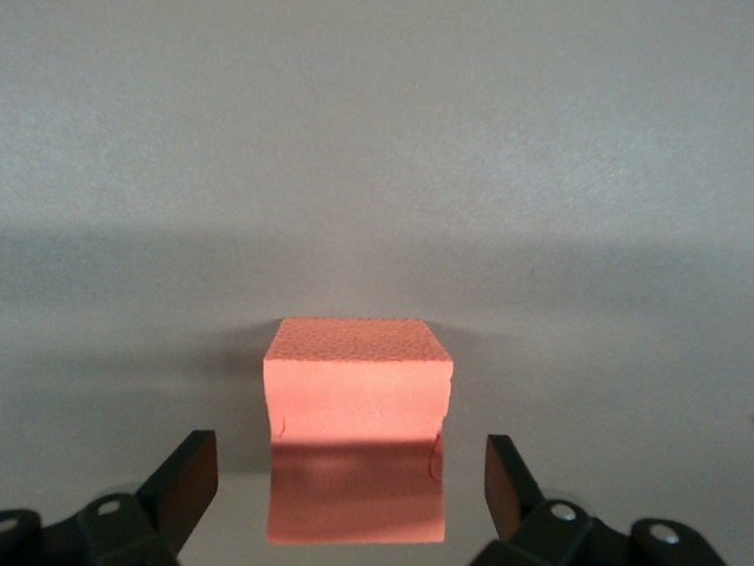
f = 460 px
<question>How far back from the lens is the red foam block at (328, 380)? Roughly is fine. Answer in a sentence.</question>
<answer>From the look of it, the red foam block at (328, 380) is 136 mm from the camera.</answer>
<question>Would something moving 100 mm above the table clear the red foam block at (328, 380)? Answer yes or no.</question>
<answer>yes</answer>
